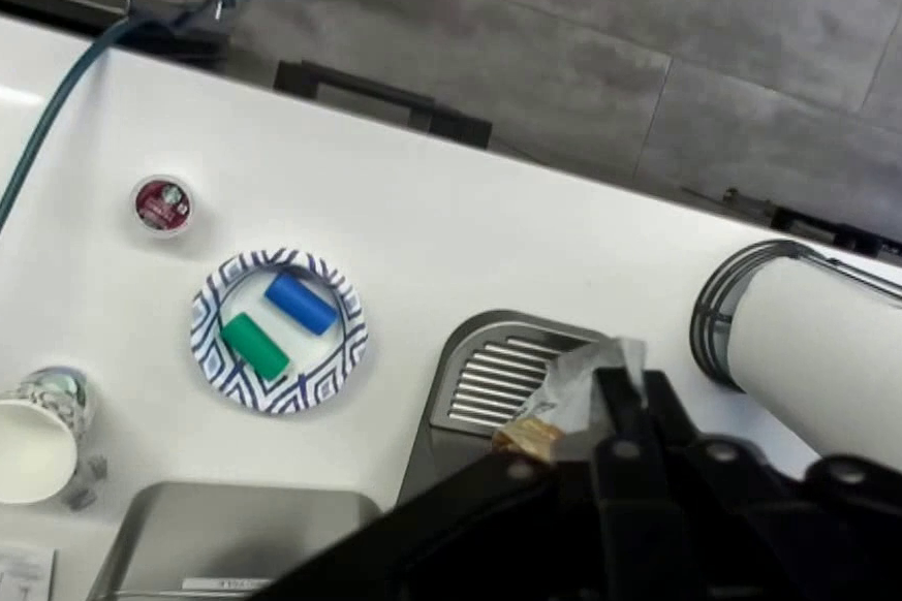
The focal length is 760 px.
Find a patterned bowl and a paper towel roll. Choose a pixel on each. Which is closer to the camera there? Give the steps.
Patterned bowl: at (315, 375), depth ≈ 70.4 cm
Paper towel roll: at (890, 383), depth ≈ 53.0 cm
Compare the depths: 53.0 < 70.4
Answer: paper towel roll
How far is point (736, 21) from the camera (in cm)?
156.7
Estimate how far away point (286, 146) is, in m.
0.649
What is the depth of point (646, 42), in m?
1.552
